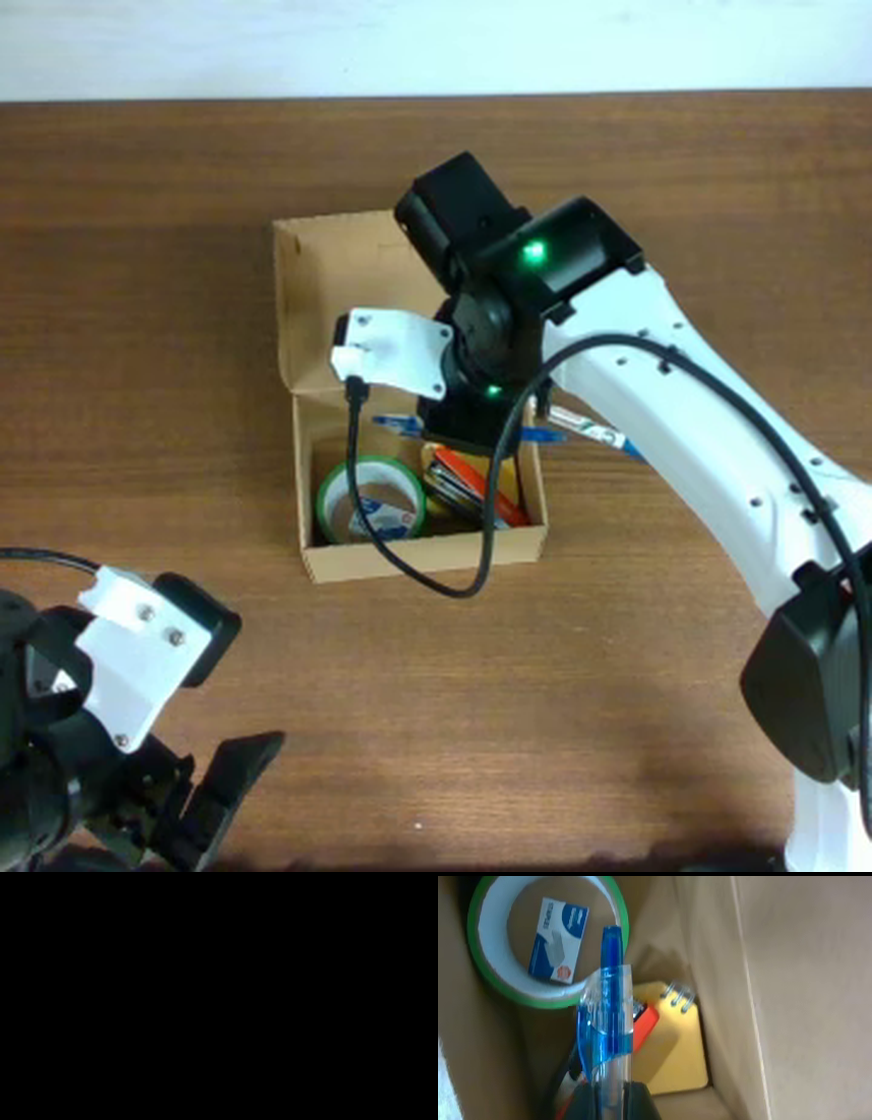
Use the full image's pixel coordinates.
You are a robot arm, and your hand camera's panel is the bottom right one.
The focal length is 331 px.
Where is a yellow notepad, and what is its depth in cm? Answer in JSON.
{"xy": [673, 1050], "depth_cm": 22.6}
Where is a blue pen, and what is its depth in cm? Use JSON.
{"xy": [609, 1012], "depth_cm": 8.6}
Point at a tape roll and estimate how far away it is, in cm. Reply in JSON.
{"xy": [496, 919], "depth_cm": 20.6}
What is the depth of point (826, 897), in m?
0.13
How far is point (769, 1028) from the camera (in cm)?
13.9
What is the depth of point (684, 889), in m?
0.21
